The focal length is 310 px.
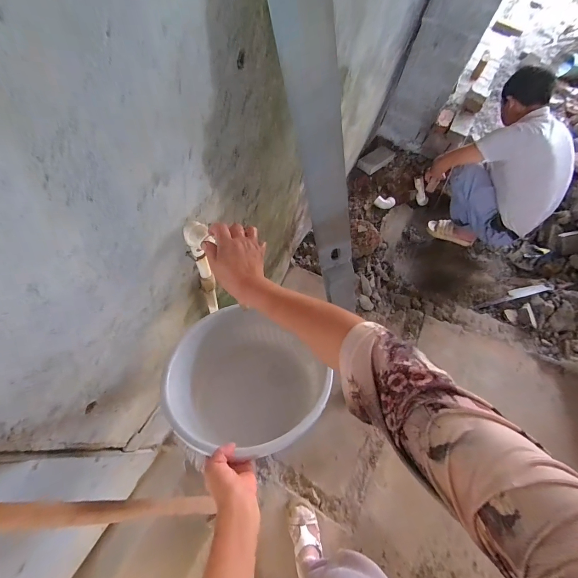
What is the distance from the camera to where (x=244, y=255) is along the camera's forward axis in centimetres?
45.7

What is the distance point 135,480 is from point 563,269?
7.080ft

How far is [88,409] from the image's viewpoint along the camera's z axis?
23.00 inches

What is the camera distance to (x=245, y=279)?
1.427 ft

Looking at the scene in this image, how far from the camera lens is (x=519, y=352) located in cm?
144.1

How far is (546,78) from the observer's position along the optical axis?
1097 mm

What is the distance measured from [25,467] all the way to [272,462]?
0.81m

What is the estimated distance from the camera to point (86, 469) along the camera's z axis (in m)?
0.68

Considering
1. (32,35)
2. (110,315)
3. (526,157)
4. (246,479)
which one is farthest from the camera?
(526,157)

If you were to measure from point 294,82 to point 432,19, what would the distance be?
1671mm

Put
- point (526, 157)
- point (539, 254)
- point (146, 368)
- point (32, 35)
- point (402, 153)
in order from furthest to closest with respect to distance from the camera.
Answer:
1. point (402, 153)
2. point (539, 254)
3. point (526, 157)
4. point (146, 368)
5. point (32, 35)

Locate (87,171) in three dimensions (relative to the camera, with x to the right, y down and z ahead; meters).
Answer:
(-0.226, -0.132, 0.346)

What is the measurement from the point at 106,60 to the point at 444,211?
1.72 meters

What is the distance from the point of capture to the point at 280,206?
101.8cm

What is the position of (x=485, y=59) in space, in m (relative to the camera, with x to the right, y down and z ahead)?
(1.262, -1.469, 1.971)

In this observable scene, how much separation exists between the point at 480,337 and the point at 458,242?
566 millimetres

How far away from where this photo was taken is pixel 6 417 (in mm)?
416

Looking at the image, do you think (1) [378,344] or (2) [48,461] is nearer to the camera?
(1) [378,344]

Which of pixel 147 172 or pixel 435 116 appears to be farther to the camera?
pixel 435 116

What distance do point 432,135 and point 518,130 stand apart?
24.87 inches

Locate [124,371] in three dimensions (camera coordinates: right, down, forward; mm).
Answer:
(-341, 172, 639)

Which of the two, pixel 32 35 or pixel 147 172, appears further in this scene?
pixel 147 172

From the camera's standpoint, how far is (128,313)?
0.55 m
